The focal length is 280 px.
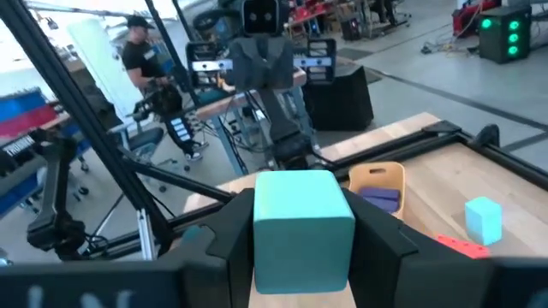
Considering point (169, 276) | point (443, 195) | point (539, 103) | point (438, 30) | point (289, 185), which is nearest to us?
point (169, 276)

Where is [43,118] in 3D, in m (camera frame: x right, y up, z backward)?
(-2.780, 0.403, -3.301)

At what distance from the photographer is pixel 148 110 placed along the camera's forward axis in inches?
70.46

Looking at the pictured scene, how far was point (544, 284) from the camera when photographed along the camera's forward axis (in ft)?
0.11

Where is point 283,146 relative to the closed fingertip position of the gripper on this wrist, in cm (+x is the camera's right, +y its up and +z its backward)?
(1.3, 3.0, -50.4)

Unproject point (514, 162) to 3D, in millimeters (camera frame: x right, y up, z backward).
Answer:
(429, -20, -486)

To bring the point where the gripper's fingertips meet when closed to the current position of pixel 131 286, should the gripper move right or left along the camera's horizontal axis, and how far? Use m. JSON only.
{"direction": "left", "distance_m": 0.028}

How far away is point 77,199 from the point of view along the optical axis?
3.48 meters

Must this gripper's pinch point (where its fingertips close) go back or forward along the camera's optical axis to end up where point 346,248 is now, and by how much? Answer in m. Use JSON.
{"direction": "back", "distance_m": 0.028}

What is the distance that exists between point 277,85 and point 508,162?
45.5 centimetres

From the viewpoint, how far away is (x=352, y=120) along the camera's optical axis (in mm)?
2500

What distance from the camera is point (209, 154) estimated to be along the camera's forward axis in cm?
316.2

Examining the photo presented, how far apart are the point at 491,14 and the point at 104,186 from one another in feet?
16.07

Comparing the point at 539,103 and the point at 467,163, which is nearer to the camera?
the point at 467,163

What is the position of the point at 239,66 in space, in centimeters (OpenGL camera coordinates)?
(-4.3, 10.9, -35.1)

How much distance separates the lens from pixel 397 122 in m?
0.77

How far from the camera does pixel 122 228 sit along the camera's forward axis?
2.46 metres

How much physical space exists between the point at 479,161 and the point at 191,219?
2.125 feet

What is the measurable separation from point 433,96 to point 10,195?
14.438ft

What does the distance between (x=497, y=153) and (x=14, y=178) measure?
3.92 meters

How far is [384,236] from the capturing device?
6.7 centimetres

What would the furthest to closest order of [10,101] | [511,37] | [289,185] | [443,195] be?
1. [10,101]
2. [511,37]
3. [443,195]
4. [289,185]

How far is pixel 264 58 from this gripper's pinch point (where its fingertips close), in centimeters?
26.9

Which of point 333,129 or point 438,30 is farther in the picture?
point 438,30

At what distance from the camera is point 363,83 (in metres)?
2.45
